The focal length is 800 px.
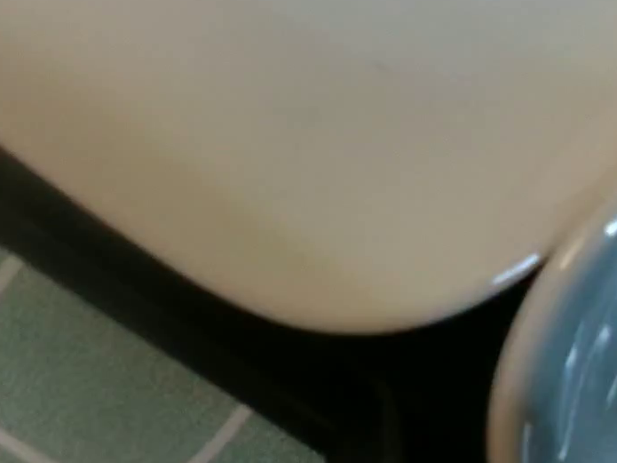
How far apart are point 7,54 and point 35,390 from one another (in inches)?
2.21

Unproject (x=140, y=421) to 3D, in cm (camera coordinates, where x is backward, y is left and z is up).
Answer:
(-13.9, 2.9, -3.3)

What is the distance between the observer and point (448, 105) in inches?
4.94

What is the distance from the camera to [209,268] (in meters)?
0.126

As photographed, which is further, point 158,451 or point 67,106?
point 158,451

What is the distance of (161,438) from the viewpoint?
5.54 inches

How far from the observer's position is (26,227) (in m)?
0.125

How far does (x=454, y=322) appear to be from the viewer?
5.34 inches

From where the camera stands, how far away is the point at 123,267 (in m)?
0.128

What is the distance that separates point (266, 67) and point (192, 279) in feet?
0.114

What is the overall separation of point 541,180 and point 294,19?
0.150ft

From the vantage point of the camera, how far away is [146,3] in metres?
0.118

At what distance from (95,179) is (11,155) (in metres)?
0.013

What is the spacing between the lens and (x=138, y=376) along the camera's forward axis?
0.137 m

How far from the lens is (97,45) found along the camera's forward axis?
11.9 centimetres

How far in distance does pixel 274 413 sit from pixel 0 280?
5.1cm

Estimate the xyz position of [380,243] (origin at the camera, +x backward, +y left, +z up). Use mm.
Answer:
(-128, -11, -2)

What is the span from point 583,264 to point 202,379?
0.213 feet

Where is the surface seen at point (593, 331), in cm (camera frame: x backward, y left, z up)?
(-12.4, -4.3, -1.5)
